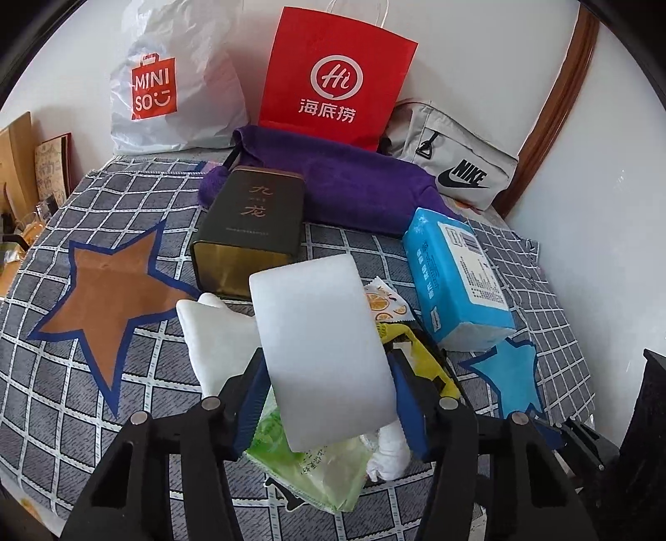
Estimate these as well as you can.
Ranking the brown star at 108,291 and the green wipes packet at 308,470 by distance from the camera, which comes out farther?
The brown star

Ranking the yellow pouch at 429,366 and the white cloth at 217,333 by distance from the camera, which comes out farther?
The yellow pouch

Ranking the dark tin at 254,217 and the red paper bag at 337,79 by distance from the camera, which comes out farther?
The red paper bag

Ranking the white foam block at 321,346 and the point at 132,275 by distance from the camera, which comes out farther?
The point at 132,275

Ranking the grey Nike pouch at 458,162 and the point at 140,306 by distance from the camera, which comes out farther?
The grey Nike pouch at 458,162

